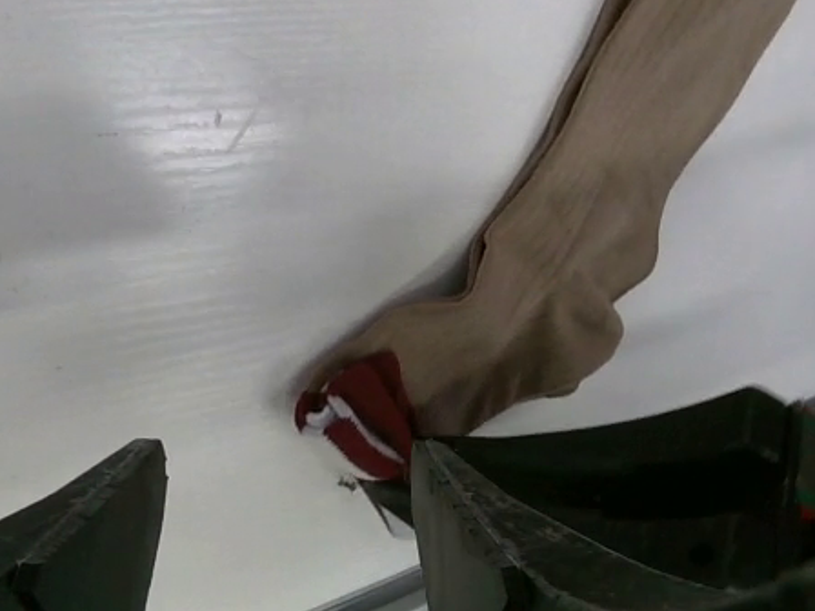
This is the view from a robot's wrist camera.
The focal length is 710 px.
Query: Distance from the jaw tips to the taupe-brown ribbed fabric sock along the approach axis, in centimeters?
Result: 15.2 cm
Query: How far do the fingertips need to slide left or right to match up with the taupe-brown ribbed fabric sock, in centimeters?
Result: right: 12.9 cm
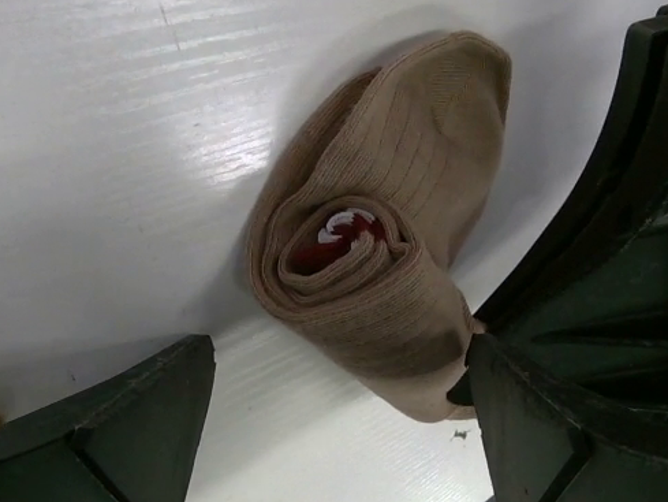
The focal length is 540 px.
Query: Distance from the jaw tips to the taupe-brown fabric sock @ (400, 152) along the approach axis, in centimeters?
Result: 5.1 cm
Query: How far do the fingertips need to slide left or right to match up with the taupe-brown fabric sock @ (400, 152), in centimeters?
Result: right: 1.8 cm
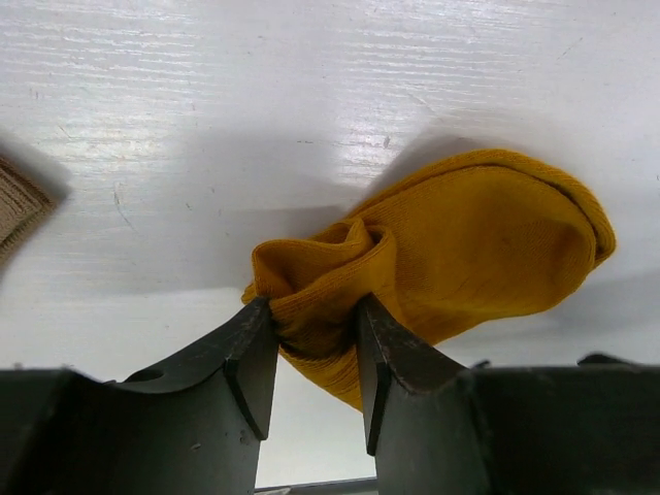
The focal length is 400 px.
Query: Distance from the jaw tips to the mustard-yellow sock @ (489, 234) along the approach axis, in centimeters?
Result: 1.6 cm
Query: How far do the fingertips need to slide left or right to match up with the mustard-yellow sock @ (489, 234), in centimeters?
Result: right: 6.3 cm
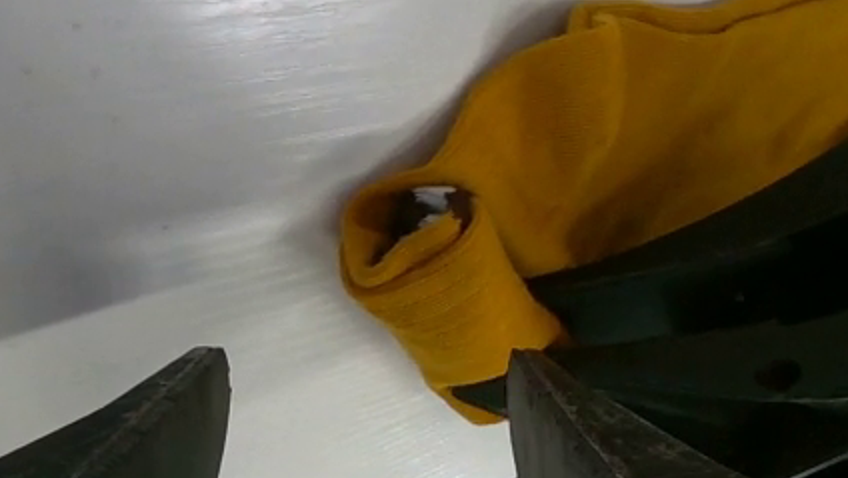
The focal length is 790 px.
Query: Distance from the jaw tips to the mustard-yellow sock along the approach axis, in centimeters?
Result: 7.8 cm
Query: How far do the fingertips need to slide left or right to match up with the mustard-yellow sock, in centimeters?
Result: right: 6.9 cm
